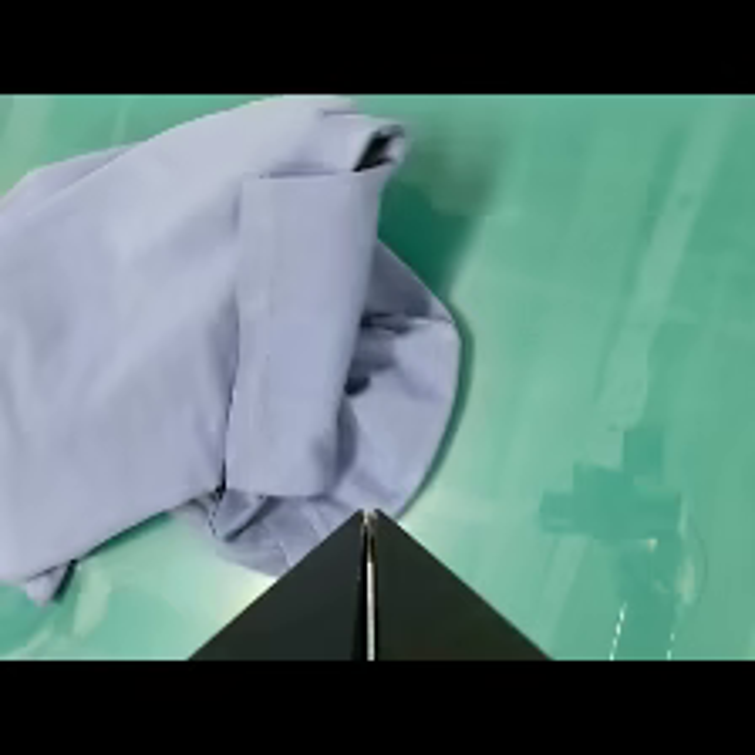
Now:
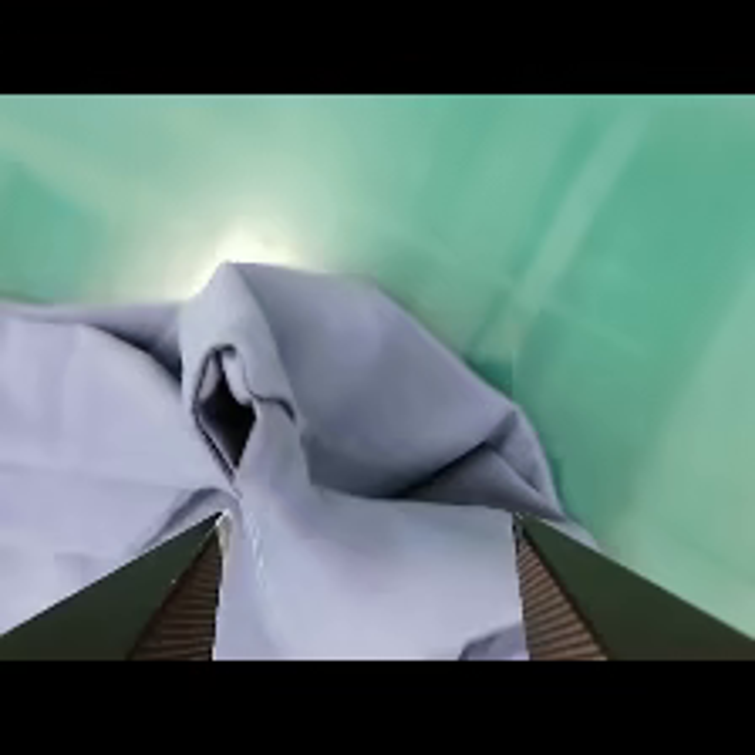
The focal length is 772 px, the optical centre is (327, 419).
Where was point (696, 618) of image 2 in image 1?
on the gripper
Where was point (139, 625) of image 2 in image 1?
on the gripper
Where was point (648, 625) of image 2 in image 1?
on the gripper
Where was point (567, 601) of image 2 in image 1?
on the gripper
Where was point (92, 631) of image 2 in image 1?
on the gripper
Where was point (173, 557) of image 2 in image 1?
on the gripper
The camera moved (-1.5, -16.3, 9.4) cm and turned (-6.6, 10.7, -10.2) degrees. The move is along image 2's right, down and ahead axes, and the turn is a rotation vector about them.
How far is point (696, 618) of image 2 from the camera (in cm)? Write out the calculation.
In image 1: it moves with the camera, so can't triangulate
Estimated depth ≈ 12.0 cm
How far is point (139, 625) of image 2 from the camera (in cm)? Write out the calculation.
In image 1: it moves with the camera, so can't triangulate
Estimated depth ≈ 11.9 cm
